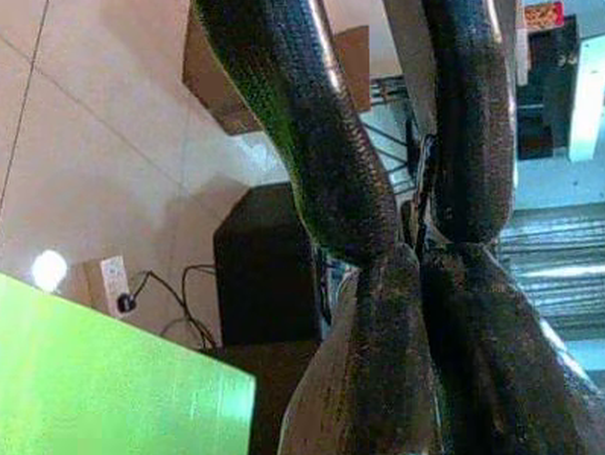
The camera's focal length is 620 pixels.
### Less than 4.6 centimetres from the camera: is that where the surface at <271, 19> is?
No

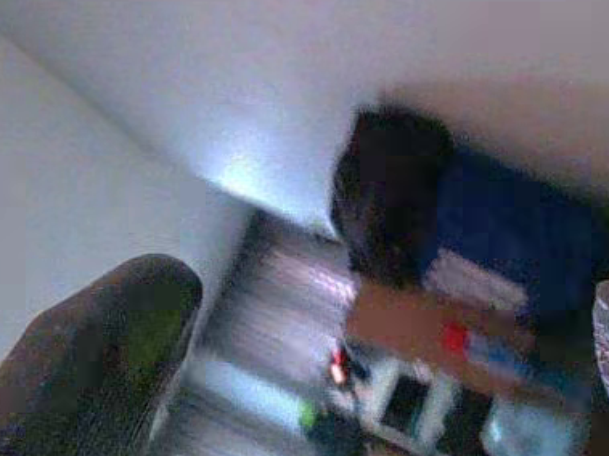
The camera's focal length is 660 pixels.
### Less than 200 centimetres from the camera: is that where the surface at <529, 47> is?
Yes

